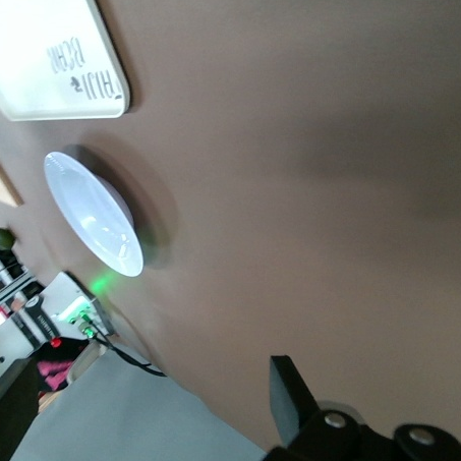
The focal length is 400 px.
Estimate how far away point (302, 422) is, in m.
0.11
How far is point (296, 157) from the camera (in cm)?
29.1
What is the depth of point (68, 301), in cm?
102.3
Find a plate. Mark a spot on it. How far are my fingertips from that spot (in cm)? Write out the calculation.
Where the fingertips would meet: pixel (154, 361), depth ≈ 16.4 cm
Plate: pixel (92, 211), depth ≈ 63.7 cm
Ahead = object depth - fingertip depth = 63.7 - 16.4 = 47.3 cm
Right of the fingertips ≈ -13.2 cm
Down from the fingertips ≈ -7.1 cm
Straight-line distance = √(ahead² + right² + down²) = √(47.3² + (-13.2)² + (-7.1)²) = 49.6 cm
